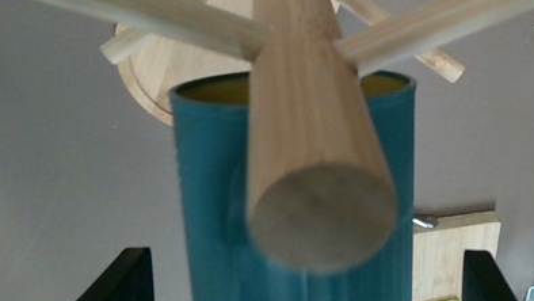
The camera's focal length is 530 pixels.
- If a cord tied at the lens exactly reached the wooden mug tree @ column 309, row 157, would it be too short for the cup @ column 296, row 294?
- yes
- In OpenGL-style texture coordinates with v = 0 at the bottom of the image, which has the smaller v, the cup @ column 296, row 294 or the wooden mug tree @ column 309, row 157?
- the cup
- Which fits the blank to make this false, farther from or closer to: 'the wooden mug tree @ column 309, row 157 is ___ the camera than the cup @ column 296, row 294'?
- farther from
